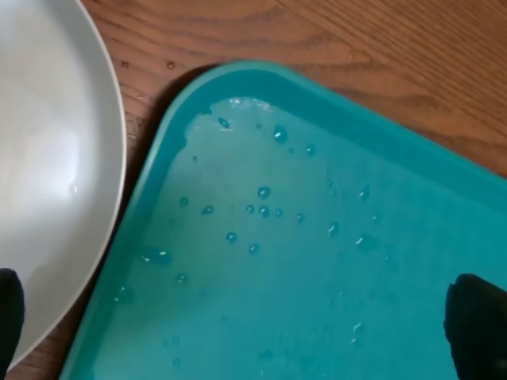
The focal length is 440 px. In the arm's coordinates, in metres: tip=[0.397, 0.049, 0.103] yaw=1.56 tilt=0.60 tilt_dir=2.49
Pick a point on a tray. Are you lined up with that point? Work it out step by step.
Tray: pixel (309, 220)
Going straight down, the gripper lands at: (141, 218)
Offset right in the picture ~ 0.088 m
Offset up in the picture ~ -0.006 m
Picture right, in the arm's axes = (cos(yaw), sin(yaw)) = (cos(1.56), sin(1.56)) = (0.011, 1.000)
Picture up, in the arm's axes = (-sin(yaw), cos(yaw)) = (-1.000, 0.011)
Move = offset right * picture right + offset up * picture up = 0.088 * (0.011, 1.000) + (-0.006) * (-1.000, 0.011) = (0.007, 0.088) m
Target = tip + move = (0.397, 0.049) + (0.007, 0.088) = (0.404, 0.137) m
Length of the move = sqrt(0.007**2 + 0.088**2) = 0.088 m
Lined up (within 0.02 m)? 0.088 >= 0.02, so no
